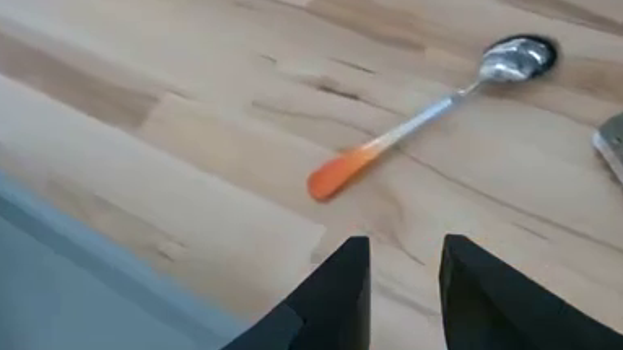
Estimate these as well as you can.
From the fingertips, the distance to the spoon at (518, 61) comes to 23.1 cm.
